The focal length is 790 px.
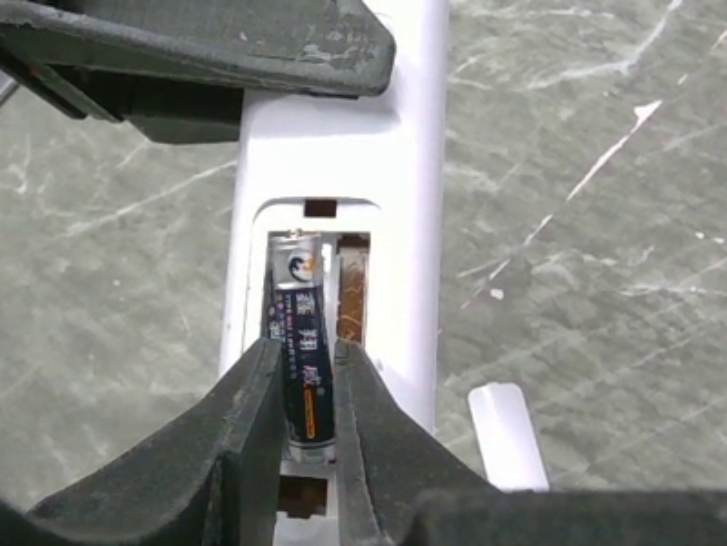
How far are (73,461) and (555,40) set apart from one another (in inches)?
15.28

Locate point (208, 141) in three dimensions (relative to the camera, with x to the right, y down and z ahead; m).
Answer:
(-0.041, -0.035, 0.207)

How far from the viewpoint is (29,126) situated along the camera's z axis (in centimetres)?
48.9

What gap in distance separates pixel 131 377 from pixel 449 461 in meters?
0.345

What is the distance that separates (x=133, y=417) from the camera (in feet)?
1.297

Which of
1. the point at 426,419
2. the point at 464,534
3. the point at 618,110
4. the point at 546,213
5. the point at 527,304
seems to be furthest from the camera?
the point at 618,110

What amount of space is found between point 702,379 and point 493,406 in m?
0.108

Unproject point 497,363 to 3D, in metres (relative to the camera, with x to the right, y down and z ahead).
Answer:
(0.068, 0.046, 0.410)

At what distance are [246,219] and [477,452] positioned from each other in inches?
10.16

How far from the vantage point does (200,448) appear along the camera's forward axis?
9.0 cm

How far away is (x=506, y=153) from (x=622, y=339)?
0.429 ft

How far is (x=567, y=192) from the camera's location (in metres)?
0.461

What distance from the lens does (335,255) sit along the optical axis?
15.6 centimetres

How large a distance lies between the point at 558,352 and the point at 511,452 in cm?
6.1

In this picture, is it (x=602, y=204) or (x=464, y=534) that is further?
(x=602, y=204)

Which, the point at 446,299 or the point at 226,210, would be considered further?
the point at 226,210

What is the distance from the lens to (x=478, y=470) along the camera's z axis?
0.383 metres

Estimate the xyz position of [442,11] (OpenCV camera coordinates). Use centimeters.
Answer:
(1.7, -5.6, 17.0)

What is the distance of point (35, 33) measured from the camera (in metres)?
0.156

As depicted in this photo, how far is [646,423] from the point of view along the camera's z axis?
39.3cm

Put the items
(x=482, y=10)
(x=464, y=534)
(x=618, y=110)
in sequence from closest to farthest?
(x=464, y=534)
(x=618, y=110)
(x=482, y=10)

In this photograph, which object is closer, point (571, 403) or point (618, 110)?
point (571, 403)

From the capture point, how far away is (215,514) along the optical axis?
0.074 m
